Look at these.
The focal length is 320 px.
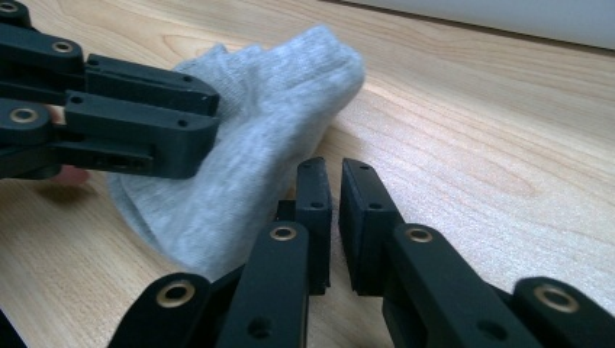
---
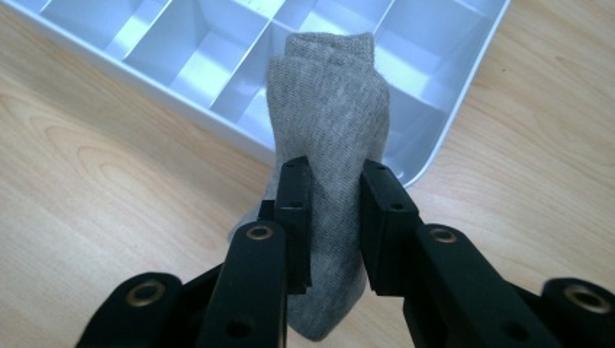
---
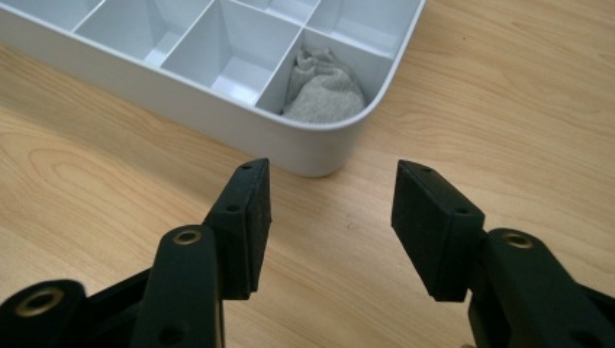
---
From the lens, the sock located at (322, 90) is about 8.0 inches away.
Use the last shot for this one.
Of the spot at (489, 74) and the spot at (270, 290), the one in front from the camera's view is the spot at (270, 290).
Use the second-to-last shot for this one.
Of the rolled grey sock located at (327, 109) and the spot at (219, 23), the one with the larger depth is the spot at (219, 23).
